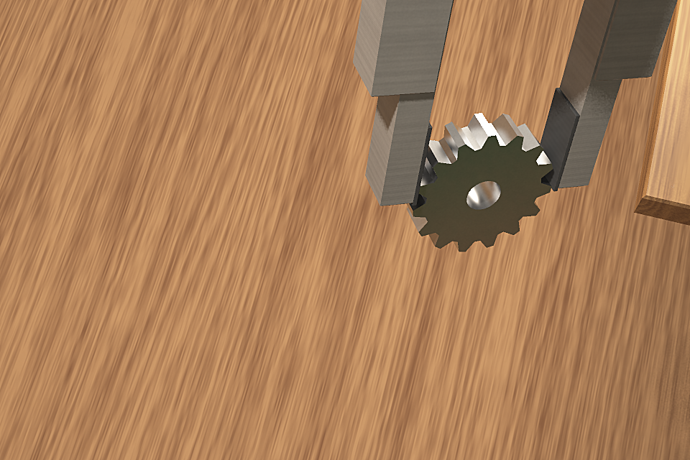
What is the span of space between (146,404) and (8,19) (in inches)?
27.08

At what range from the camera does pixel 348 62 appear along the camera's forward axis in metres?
1.895

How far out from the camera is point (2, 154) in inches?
72.11

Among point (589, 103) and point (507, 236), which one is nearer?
point (589, 103)

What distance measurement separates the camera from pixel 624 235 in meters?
1.782

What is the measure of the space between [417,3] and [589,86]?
0.082m

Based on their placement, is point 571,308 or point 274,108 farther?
point 274,108

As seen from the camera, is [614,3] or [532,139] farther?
[532,139]

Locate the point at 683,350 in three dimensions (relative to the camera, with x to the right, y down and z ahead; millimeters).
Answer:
(488, 173, 1714)

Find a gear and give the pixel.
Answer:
[480,182]

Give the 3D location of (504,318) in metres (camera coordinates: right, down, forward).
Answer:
(0.232, 0.129, 1.732)

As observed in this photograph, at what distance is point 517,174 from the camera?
0.447m

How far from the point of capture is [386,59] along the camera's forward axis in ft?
1.279

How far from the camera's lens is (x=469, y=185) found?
1.456 ft

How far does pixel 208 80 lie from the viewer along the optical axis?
1.882 m

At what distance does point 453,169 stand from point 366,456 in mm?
1265

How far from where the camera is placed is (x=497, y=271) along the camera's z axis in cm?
176.0
